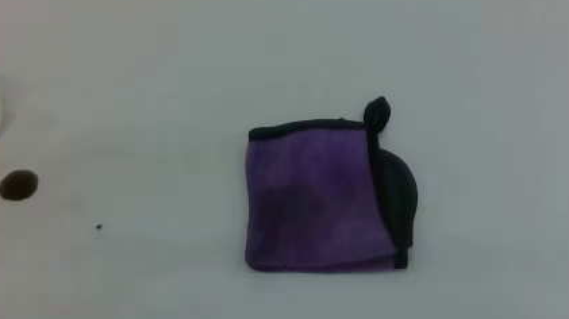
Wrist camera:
Does moving the purple rag a short way to the right in the image take it farther from the stain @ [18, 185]?
Answer:
Yes.
Asked to hand over the right-hand one of the two as seen in the picture, which would you give, the stain or the purple rag?
Answer:
The purple rag.
